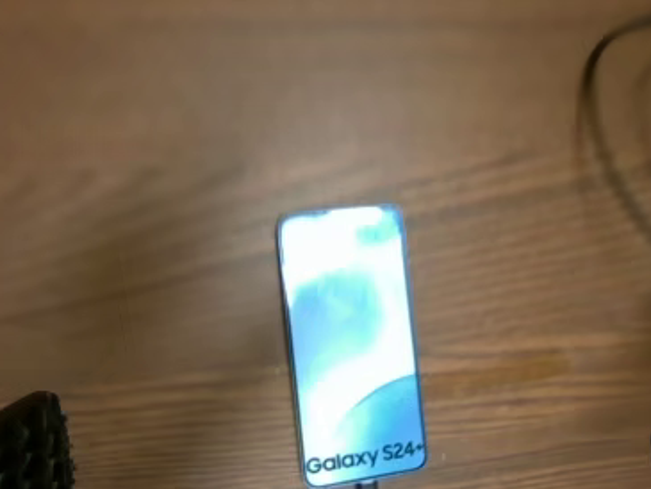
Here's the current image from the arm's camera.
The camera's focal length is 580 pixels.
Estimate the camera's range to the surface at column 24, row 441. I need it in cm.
8.5
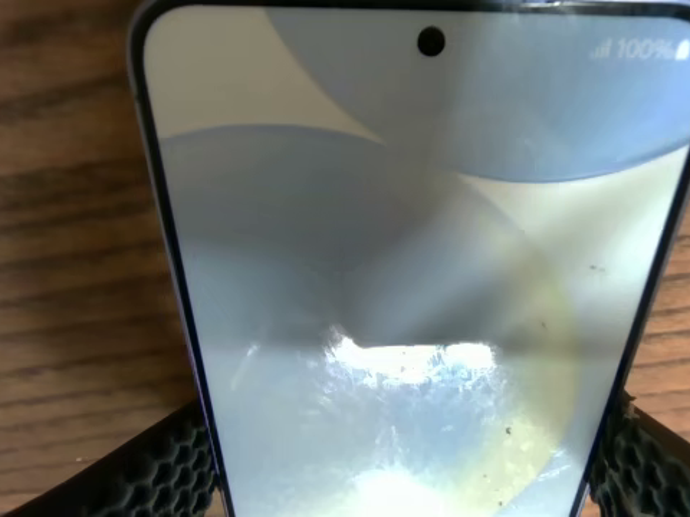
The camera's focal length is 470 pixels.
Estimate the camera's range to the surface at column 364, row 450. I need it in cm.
8.6
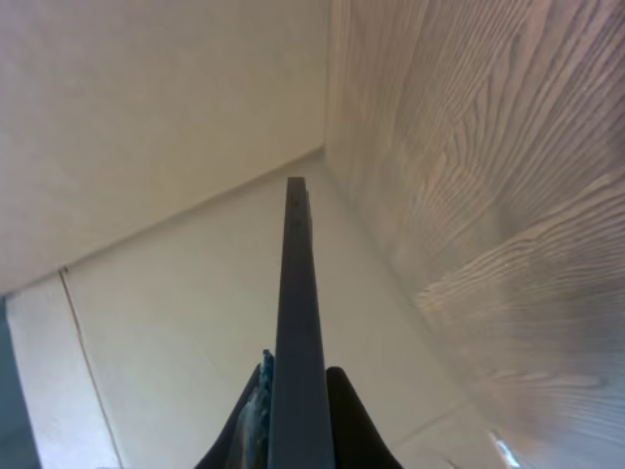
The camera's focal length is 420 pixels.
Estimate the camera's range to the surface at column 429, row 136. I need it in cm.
49.4
